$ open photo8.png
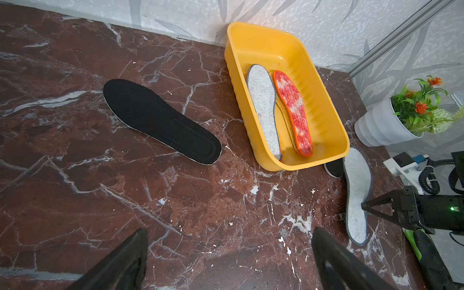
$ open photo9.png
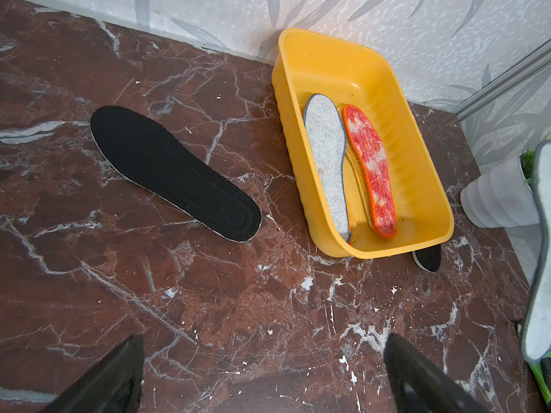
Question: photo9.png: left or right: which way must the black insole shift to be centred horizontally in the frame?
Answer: right

